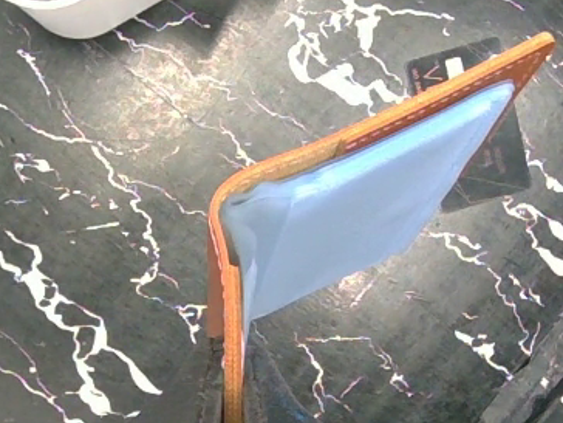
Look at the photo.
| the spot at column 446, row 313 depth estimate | 38 cm |
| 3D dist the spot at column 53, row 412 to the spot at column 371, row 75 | 26 cm |
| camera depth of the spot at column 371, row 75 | 37 cm |
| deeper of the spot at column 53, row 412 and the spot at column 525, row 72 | the spot at column 53, row 412 |
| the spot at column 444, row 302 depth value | 38 cm |
